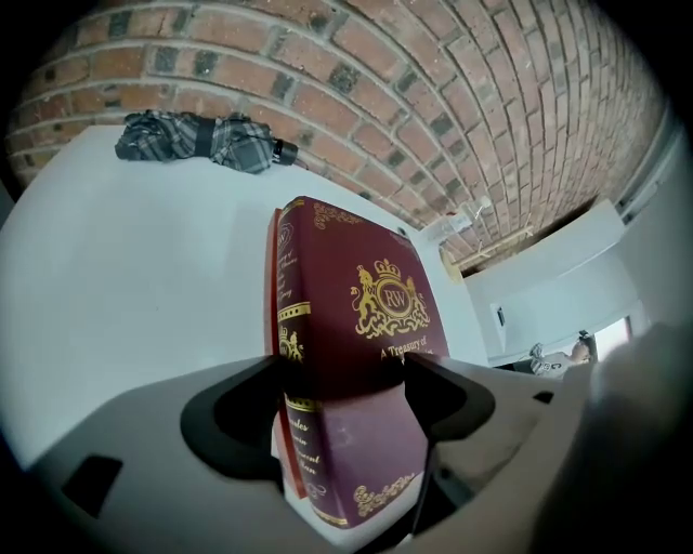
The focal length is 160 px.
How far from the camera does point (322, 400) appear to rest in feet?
0.267

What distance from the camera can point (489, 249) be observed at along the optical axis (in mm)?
460

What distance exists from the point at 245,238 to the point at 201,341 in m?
0.109

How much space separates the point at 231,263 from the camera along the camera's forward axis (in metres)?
0.139

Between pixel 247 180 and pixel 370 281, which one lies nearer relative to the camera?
pixel 370 281

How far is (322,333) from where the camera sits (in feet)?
0.259

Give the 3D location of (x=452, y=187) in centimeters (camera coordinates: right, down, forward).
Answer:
(29.9, -25.3, 37.2)

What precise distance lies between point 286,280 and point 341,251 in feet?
0.151

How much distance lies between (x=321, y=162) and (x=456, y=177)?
34.6 centimetres

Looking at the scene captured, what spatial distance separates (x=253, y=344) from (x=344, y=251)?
0.362ft

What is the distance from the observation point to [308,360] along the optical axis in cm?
8.6

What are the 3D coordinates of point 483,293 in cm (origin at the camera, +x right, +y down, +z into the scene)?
(97.7, 10.7, 94.3)

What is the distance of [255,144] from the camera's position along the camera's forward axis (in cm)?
16.6

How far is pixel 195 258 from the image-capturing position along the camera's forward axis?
12.0cm

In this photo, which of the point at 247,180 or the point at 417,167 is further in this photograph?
the point at 417,167

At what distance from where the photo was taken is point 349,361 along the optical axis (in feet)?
0.320

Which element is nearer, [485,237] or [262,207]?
[262,207]
